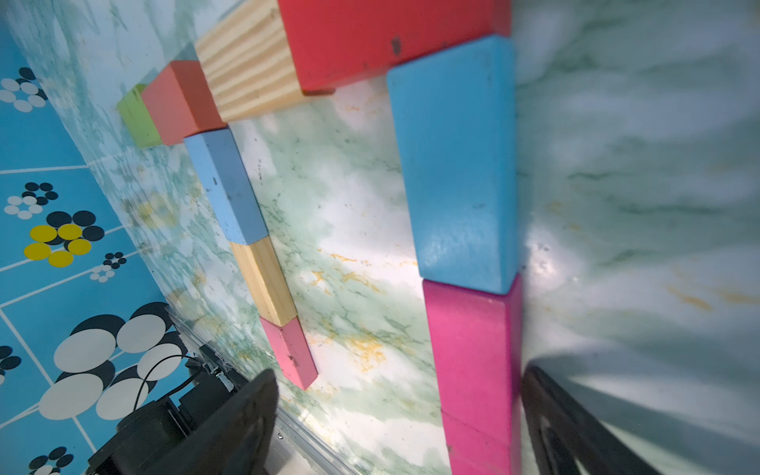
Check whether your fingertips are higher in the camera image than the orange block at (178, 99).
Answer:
No.
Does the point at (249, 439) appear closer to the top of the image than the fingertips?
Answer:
No.
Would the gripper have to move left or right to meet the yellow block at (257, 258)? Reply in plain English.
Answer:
Left, no doubt.
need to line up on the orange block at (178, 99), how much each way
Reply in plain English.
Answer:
That's 10.7 centimetres to the left and 8.4 centimetres up.
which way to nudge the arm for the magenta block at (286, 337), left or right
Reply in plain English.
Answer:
That's left.
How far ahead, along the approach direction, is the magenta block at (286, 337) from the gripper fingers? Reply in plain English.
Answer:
6.6 centimetres forward.
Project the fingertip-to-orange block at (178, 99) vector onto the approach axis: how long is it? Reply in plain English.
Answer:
7.9 centimetres in the pointing direction.
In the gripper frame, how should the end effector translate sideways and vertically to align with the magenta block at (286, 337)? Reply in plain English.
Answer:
Aligning the claw with the magenta block at (286, 337) in gripper coordinates takes 7.3 centimetres to the left and 4.9 centimetres down.
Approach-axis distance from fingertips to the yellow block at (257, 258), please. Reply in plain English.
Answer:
Close to 7.0 centimetres.
